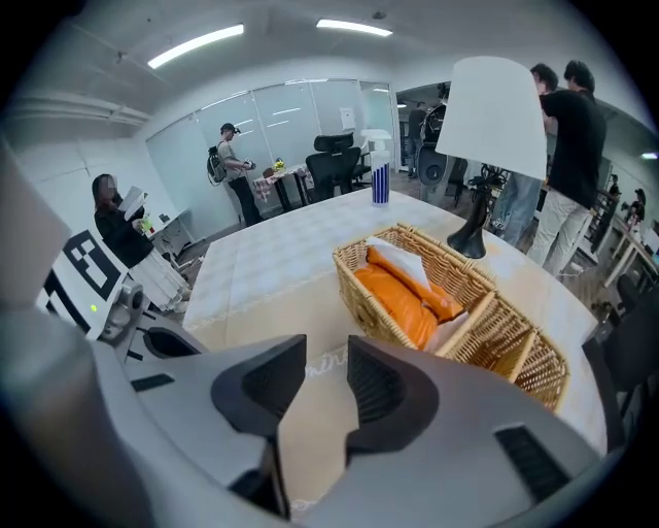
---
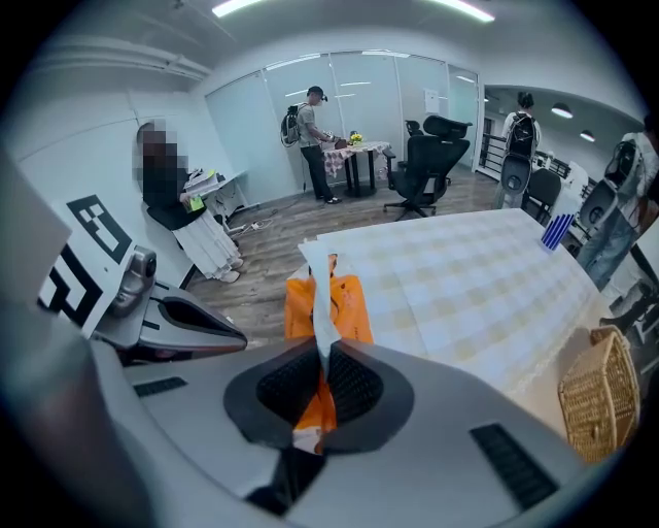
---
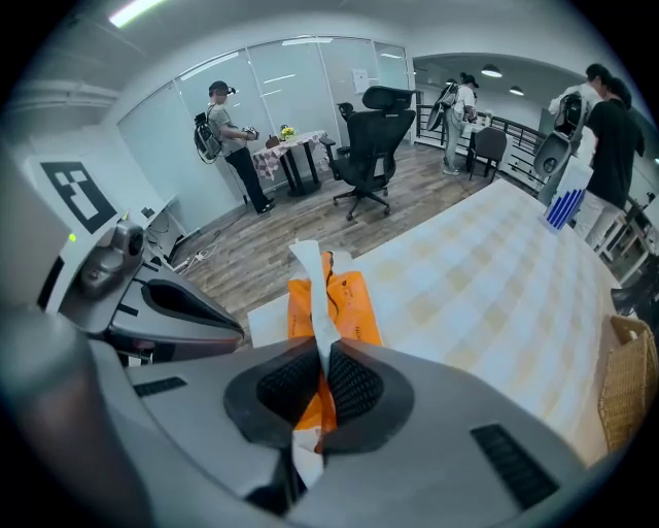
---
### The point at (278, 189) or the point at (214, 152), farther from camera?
The point at (278, 189).

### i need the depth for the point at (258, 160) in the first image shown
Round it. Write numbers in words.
Ninety inches.

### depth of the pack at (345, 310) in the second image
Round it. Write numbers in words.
Five inches.

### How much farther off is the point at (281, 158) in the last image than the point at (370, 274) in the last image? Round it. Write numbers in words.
Sixty-four inches.

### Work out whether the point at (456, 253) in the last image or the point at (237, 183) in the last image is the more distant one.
The point at (237, 183) in the last image.

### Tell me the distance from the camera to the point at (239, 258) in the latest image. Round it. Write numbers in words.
Fifty-five inches.

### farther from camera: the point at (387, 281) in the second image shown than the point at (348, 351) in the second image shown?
Yes.

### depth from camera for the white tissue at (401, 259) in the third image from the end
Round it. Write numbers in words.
Seven inches.

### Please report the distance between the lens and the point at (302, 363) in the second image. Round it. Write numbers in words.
Three inches.

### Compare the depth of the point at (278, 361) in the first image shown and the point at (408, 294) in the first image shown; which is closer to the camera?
The point at (278, 361) in the first image shown.

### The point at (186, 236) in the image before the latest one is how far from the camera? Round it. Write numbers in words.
Forty inches.

